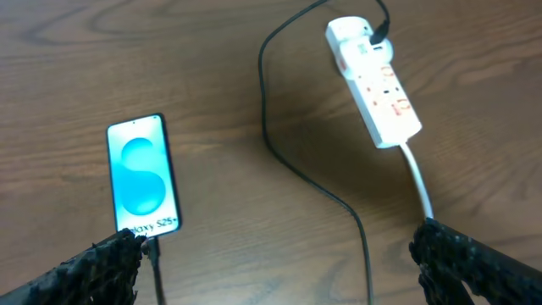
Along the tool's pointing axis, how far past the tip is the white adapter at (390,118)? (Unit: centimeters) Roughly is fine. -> 28
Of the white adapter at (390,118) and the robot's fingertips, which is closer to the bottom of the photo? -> the robot's fingertips
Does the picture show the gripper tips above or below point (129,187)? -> below
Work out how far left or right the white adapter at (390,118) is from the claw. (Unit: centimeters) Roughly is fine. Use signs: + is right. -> 16
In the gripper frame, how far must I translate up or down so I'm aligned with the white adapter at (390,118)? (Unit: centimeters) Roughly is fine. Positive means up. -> -4
